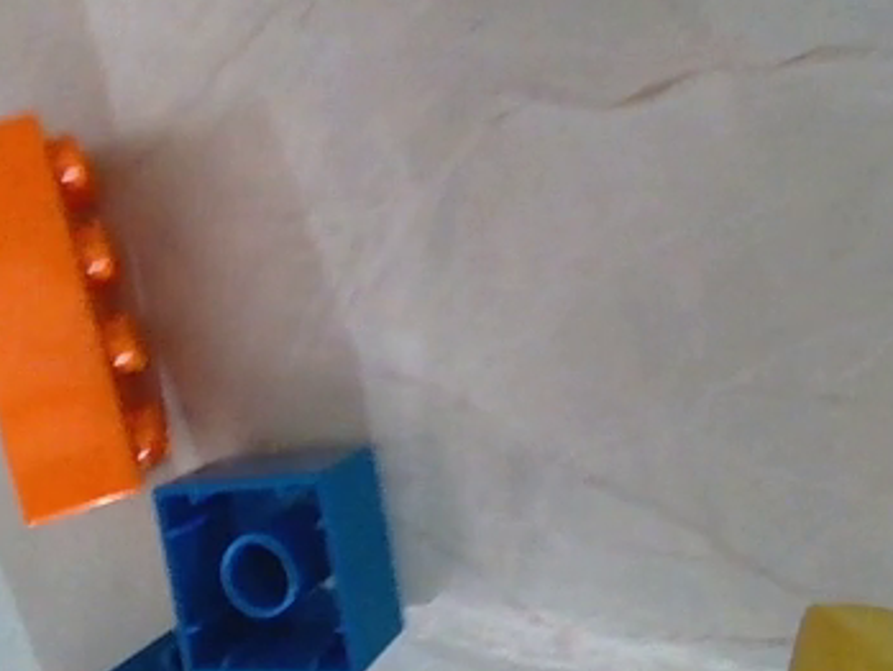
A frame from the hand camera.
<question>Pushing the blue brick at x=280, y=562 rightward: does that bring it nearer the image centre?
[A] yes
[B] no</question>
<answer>A</answer>
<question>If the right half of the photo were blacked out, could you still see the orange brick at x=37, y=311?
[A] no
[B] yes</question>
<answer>B</answer>
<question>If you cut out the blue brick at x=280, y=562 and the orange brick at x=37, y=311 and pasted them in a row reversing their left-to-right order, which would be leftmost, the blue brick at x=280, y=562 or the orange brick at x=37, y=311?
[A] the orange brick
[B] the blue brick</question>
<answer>B</answer>
